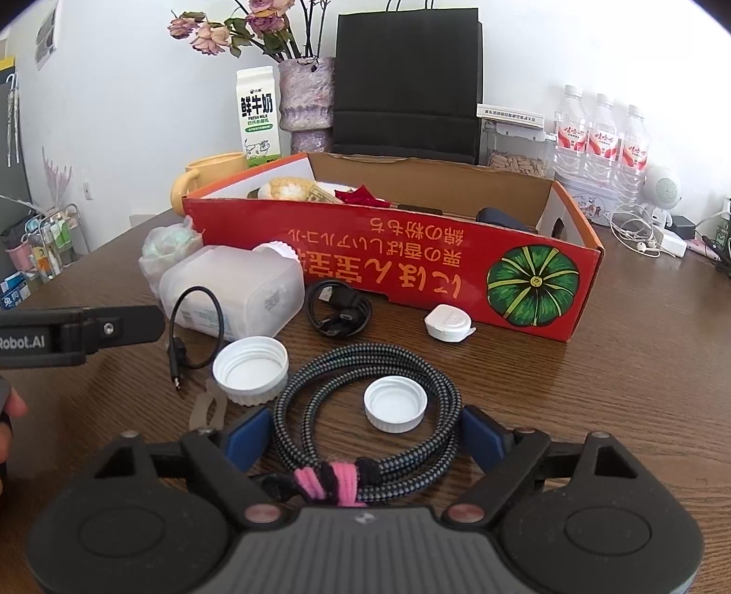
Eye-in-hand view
(1) distance the spot at pixel 491,247 and the spot at pixel 289,267
(A) 0.089 m
(B) 0.125 m
Solution: (B)
(2) What is the depth value of the spot at pixel 215,98?
(A) 1.679 m
(B) 1.118 m
(C) 0.744 m
Solution: (C)
(3) Which of these two is further from the camera: the spot at pixel 442,412, the spot at pixel 289,267?
(A) the spot at pixel 289,267
(B) the spot at pixel 442,412
Solution: (A)
